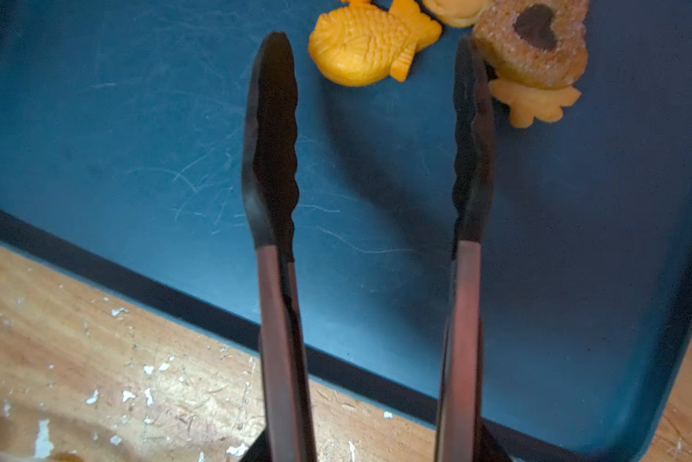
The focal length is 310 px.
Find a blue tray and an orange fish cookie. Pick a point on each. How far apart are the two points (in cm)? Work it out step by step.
Blue tray: pixel (94, 115), depth: about 15.9 cm
Orange fish cookie: pixel (364, 44), depth: about 14.4 cm
Difference across the image: about 14.2 cm
Depth difference = 15.9 - 14.4 = 1.5 cm
Straight-line distance = sqrt(difference across the image^2 + depth difference^2) = sqrt(14.2^2 + 1.5^2) = 14.3 cm
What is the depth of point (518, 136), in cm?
16.5
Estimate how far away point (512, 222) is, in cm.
16.5
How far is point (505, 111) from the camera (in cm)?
16.4
